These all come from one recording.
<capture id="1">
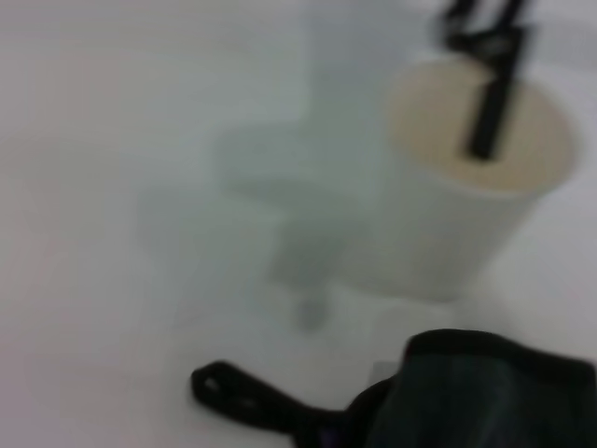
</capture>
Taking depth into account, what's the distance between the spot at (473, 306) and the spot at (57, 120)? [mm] 219
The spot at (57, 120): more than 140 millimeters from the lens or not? Yes.
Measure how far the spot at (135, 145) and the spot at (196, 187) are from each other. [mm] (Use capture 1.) 41
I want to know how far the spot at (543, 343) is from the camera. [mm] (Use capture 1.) 232
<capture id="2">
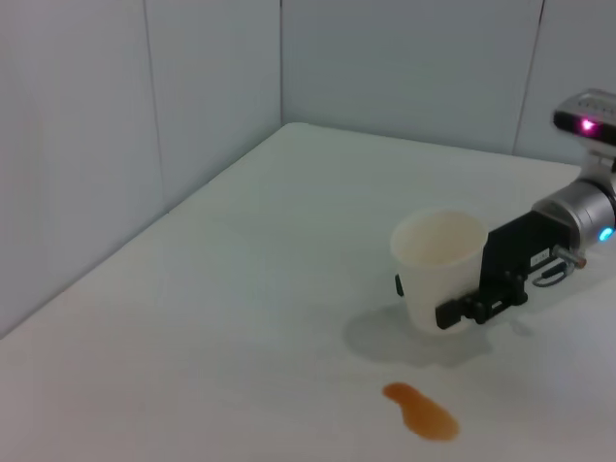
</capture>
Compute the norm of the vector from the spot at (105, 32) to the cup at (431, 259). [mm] 357
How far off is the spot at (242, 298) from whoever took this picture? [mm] 560
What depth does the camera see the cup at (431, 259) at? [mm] 488
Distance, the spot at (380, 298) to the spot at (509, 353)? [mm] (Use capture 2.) 125
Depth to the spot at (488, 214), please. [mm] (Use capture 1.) 187
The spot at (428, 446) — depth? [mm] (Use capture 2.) 418
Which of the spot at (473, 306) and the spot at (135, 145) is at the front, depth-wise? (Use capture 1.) spot at (473, 306)
